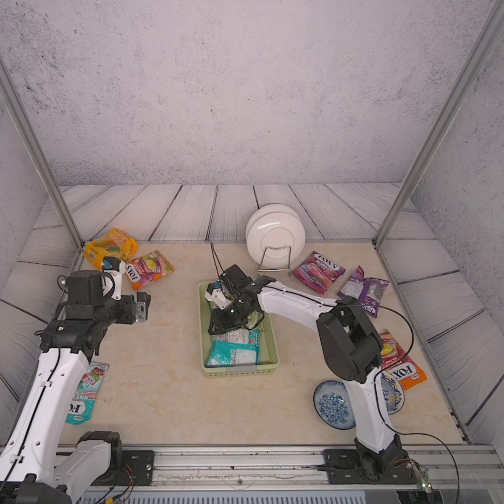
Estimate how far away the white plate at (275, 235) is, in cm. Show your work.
Opposite edges: (245, 235), (305, 235)
True size ≈ 19.9 cm
Size in the image = 305 − 245 = 60 px
Focal length ≈ 320 px
Distance from the camera = focal length × true size ÷ size in the image = 320 × 19.9 ÷ 60 = 106.1 cm
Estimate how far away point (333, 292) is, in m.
1.075
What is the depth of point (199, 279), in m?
1.117
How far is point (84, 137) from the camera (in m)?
0.954
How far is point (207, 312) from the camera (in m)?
1.020
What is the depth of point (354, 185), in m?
1.081
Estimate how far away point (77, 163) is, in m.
1.019
